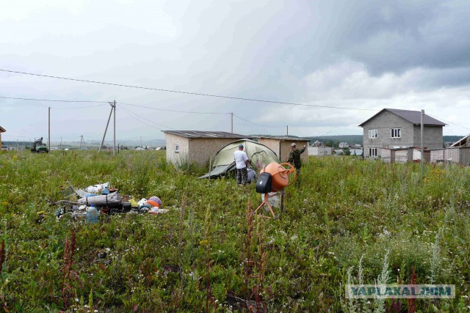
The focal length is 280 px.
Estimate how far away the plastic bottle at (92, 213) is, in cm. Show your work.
Edge pixels: (91, 204), (91, 223)
Physical size ≈ 38.8 cm
Apparent size = 223 − 204 = 19 px
Distance from the camera = focal length × physical size ÷ apparent size = 280 × 38.8 ÷ 19 = 571.8 cm
